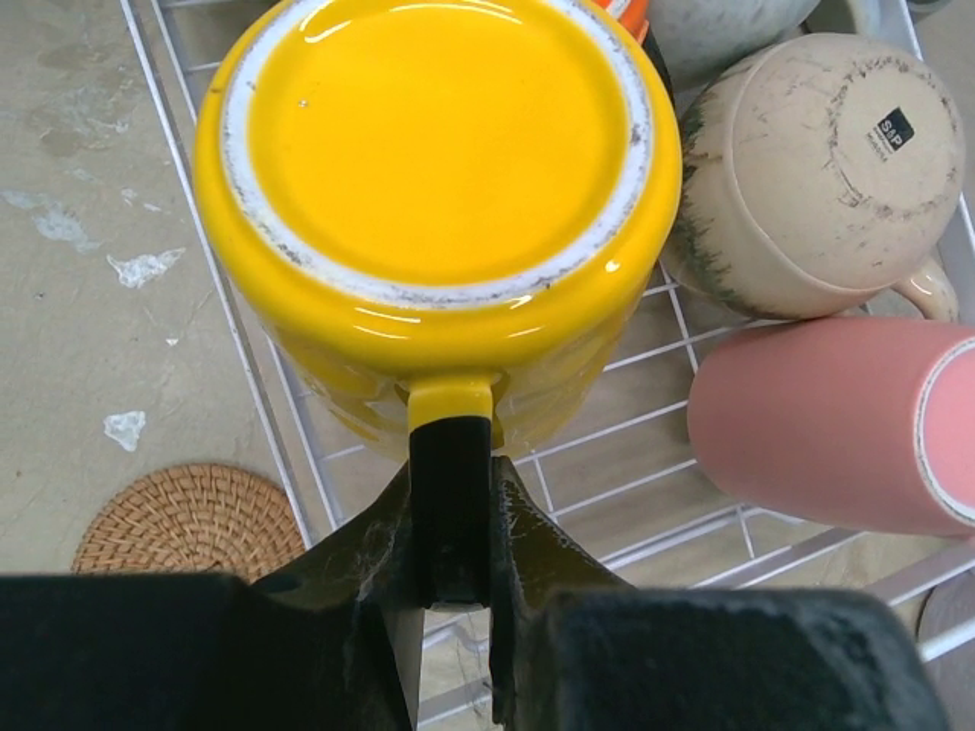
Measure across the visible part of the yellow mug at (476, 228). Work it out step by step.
Real size ≈ 7.3 cm
Edge pixels: (204, 228), (669, 228)
Apparent size = 669 - 204 = 465 px
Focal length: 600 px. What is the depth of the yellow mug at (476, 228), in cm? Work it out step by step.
Distance from the camera = focal length × real size / apparent size = 600 × 7.3 / 465 = 9.4 cm
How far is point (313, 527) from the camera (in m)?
0.261
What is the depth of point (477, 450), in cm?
9.5
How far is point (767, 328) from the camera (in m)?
0.243
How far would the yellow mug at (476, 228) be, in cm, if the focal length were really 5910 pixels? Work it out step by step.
Distance from the camera = focal length × real size / apparent size = 5910 × 7.3 / 465 = 92.8 cm
